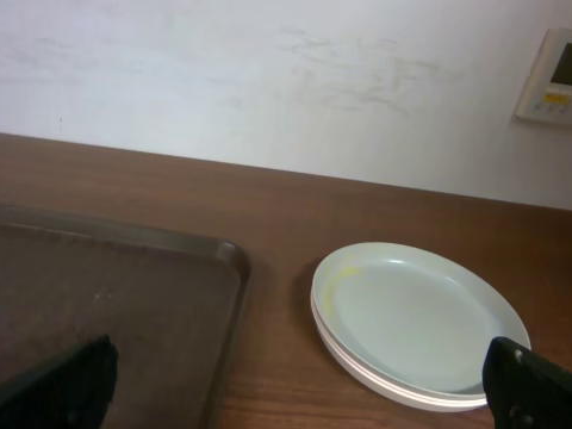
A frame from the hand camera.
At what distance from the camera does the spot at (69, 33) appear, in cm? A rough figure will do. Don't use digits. fifty-four centimetres
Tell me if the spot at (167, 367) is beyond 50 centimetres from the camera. nope
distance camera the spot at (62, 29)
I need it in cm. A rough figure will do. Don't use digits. fifty-four centimetres
